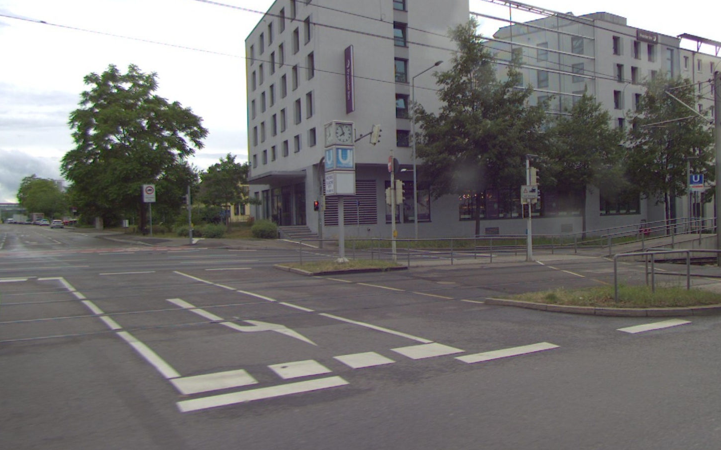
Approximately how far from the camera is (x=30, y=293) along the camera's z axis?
10.5 metres

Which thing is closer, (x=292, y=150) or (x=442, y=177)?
(x=442, y=177)

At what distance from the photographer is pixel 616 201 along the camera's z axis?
56243 mm

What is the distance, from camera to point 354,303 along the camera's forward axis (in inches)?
363

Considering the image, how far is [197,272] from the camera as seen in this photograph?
1447 cm

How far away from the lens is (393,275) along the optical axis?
13600 mm

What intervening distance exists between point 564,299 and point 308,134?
106ft

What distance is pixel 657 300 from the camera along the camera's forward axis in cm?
816

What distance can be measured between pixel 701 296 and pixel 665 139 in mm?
44471

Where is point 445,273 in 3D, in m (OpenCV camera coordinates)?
(2.43, 1.34, 13.96)

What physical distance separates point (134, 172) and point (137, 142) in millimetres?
6181

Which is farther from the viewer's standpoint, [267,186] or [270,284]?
[267,186]

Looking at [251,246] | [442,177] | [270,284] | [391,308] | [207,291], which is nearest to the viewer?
[391,308]

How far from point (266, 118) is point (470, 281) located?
39693 millimetres

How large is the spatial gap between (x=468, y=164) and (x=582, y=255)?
577 inches

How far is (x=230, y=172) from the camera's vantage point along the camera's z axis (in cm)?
3959

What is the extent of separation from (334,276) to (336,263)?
235cm

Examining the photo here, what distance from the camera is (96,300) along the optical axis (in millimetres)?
9494

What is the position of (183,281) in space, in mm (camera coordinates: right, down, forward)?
(-4455, 1375, 12537)

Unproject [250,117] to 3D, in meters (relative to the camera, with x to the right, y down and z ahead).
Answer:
(-11.85, -11.20, 53.34)

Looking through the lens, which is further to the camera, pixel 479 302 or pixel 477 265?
pixel 477 265

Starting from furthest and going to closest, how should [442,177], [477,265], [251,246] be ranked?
[442,177] → [251,246] → [477,265]

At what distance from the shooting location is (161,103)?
44769 mm
